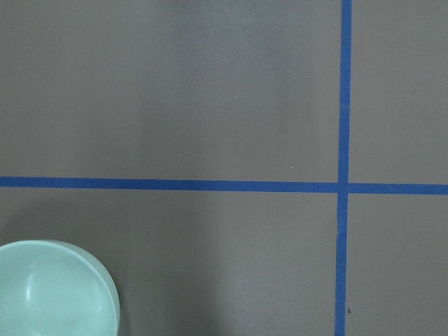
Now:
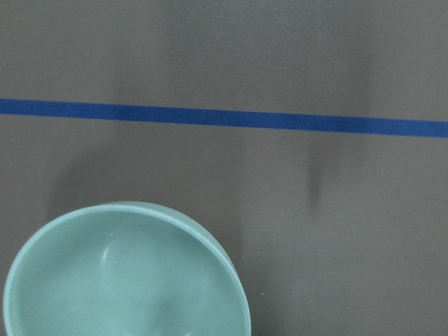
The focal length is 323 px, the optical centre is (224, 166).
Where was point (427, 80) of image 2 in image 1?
[240, 158]
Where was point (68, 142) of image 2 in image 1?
[11, 204]
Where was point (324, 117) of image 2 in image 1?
[179, 182]
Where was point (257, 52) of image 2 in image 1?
[135, 144]
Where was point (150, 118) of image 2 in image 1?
[67, 187]
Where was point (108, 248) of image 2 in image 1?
[34, 278]
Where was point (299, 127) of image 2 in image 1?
[164, 189]
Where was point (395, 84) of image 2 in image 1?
[221, 161]
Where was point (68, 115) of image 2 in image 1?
[13, 186]
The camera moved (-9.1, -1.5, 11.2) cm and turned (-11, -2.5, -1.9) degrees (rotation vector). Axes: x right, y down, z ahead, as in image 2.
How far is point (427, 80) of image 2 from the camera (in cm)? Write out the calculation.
Same point in image 1: (240, 158)
Lens distortion: small
With the camera's turn undone = (240, 158) rotated by (11, 2.5, 1.9) degrees = (256, 96)
Shift in x = 256 - 427 = -171 px
Pixels from centre = 256 - 224 = 32 px
Depth = (focal length × move right - pixels from centre × move ahead) / shift = (323 × (-9.1) - 32 × 11.2) / (-171) = (-2939.3 - 358.4) / (-171) = -3297.7 / (-171) = 19.3 cm
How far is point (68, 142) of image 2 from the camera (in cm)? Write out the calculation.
Same point in image 1: (11, 204)
Lens distortion: small
With the camera's turn undone = (11, 204) rotated by (11, 2.5, 1.9) degrees = (31, 135)
Shift in x = 31 - 68 = -37 px
Pixels from centre = 31 - 224 = -193 px
Depth = (focal length × move right - pixels from centre × move ahead) / shift = (323 × (-9.1) - (-193) × 11.2) / (-37) = (-2939.3 - (-2161.6)) / (-37) = -777.7 / (-37) = 21.0 cm
